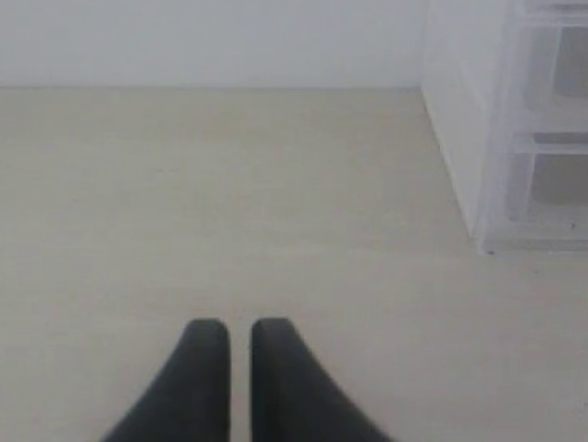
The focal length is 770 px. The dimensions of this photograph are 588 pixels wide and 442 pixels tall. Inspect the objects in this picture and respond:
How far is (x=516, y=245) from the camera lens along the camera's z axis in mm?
479

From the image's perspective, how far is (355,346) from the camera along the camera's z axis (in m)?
0.406

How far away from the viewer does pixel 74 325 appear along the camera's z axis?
41.7 cm

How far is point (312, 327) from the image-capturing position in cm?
41.9

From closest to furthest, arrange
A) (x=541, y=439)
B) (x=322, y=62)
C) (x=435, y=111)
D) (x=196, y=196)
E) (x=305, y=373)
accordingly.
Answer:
1. (x=305, y=373)
2. (x=541, y=439)
3. (x=196, y=196)
4. (x=435, y=111)
5. (x=322, y=62)

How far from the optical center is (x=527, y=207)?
470 millimetres

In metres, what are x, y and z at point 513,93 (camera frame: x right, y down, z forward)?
(0.118, -0.069, 0.429)

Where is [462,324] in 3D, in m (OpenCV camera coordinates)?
(0.089, 0.055, 0.423)

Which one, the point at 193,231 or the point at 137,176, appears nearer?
the point at 193,231

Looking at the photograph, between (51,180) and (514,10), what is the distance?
33.2 centimetres

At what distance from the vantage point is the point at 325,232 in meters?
0.496

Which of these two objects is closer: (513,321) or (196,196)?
(513,321)

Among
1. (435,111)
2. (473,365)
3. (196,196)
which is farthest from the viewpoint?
(435,111)

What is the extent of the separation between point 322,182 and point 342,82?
16.8cm

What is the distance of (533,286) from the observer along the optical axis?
1.482 ft

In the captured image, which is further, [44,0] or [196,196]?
[44,0]

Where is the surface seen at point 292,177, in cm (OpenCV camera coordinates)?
(-0.1, -3.1, 55.5)

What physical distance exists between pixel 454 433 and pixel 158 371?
0.472ft

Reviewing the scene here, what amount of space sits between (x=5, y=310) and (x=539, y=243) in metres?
0.314

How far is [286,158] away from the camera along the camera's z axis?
0.580m

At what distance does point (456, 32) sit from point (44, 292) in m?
0.319

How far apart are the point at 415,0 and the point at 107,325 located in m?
0.386

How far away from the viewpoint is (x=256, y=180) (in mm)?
552
